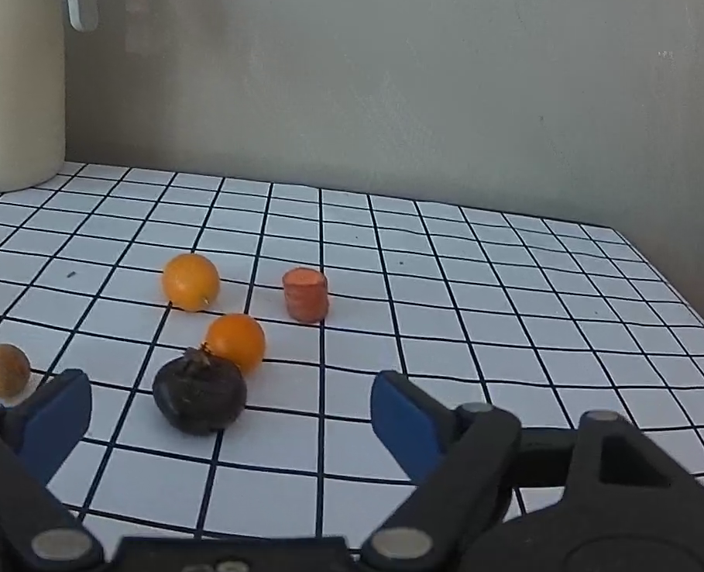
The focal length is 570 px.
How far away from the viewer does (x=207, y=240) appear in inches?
16.64

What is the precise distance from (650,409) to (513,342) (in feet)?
0.34

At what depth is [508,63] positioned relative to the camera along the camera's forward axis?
1.768ft

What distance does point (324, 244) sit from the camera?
0.45m

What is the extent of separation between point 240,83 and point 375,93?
13.3 cm

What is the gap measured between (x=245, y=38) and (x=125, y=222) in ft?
0.73

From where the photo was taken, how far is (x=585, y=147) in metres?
0.58

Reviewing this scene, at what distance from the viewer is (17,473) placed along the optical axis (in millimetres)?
65

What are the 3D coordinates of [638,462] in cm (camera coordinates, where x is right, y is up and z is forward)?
(4.7, -2.8, 8.2)

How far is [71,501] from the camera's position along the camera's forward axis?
0.662ft

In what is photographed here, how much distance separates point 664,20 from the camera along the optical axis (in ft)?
1.70

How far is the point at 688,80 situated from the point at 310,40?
432 mm

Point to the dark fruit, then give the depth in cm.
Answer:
(200, 397), 24.6 cm

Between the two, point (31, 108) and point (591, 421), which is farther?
point (31, 108)

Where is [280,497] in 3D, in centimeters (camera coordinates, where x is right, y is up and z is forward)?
(-2.7, -8.9, 23.0)

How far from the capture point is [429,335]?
36.2cm

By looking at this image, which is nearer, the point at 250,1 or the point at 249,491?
the point at 249,491

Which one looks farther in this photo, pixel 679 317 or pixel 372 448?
pixel 679 317
